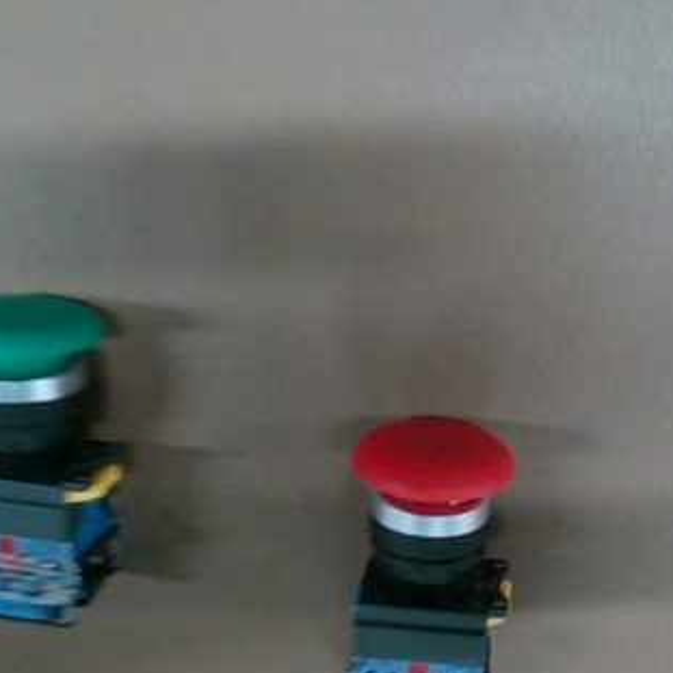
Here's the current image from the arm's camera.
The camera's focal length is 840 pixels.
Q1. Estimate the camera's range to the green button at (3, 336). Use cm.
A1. 19.5 centimeters, roughly.

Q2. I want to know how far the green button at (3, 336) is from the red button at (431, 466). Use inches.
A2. I'd say 4.1 inches.

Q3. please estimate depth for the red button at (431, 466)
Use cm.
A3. Roughly 20.0 centimeters from the viewpoint.

